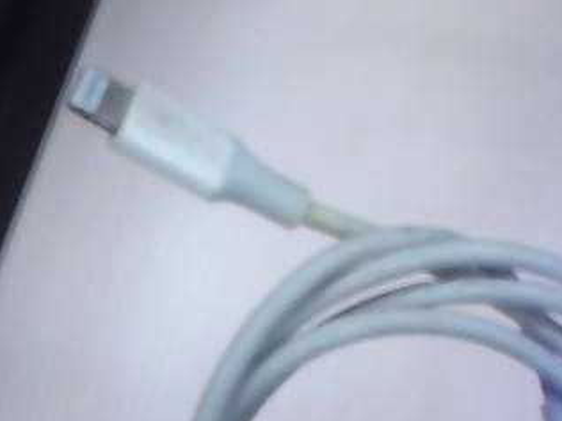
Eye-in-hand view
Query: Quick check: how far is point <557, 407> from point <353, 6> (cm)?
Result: I get 24.9cm.
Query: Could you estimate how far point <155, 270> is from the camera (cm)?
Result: Around 30.7cm.
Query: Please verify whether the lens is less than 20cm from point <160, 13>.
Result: No
